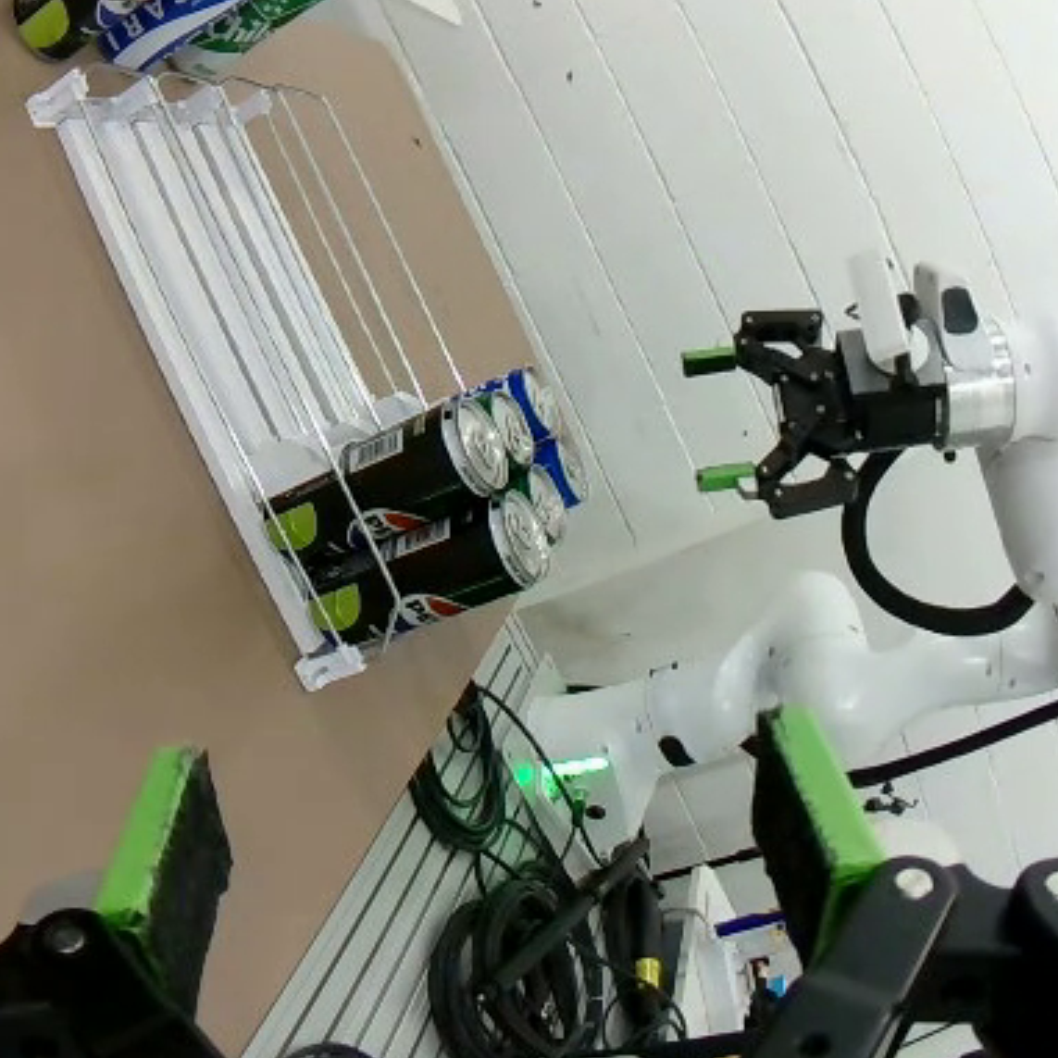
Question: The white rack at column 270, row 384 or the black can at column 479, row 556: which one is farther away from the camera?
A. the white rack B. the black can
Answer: A

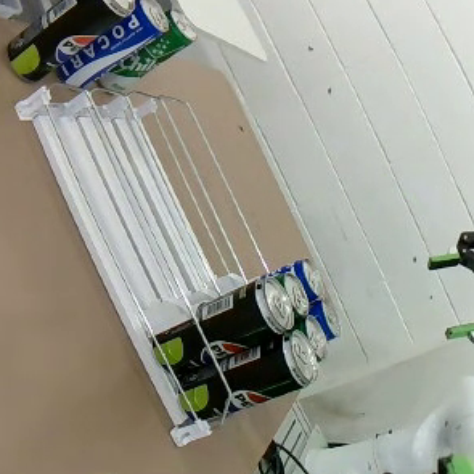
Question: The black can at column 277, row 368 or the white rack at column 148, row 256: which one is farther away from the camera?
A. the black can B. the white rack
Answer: B

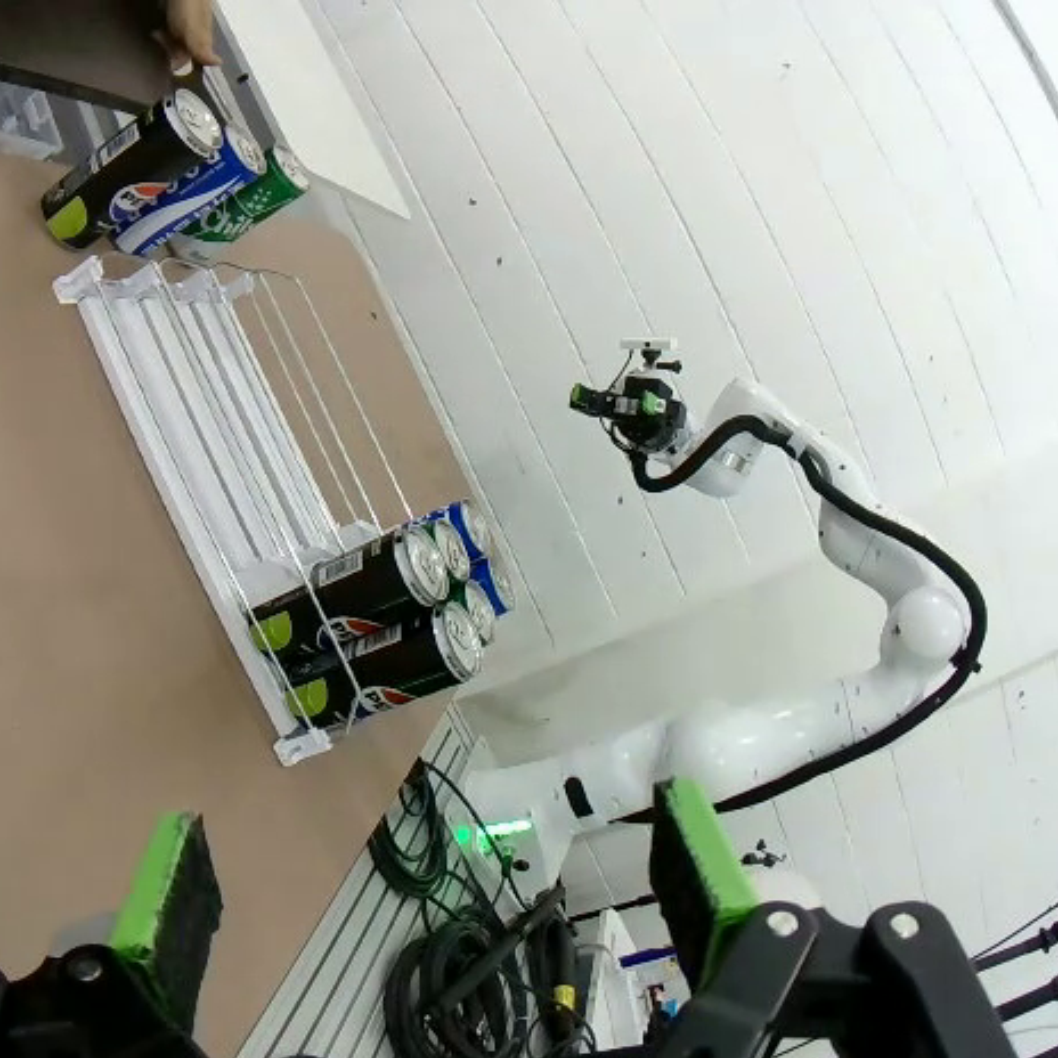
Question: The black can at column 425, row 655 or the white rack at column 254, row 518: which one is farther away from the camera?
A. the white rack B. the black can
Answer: A

